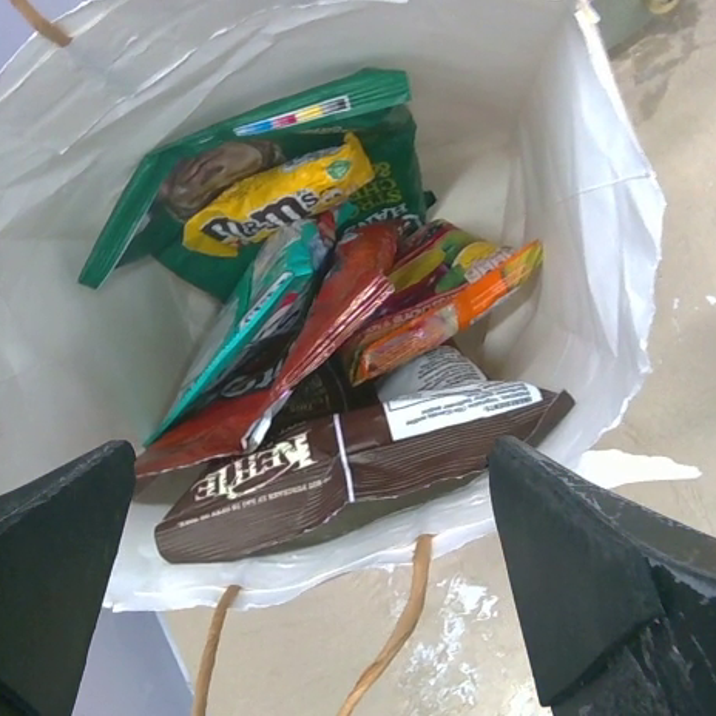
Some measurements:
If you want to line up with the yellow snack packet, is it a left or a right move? left
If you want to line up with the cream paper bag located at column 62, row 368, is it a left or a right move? left
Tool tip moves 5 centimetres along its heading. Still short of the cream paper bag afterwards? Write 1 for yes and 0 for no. 1
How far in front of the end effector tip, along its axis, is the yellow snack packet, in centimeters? 23.0 centimetres
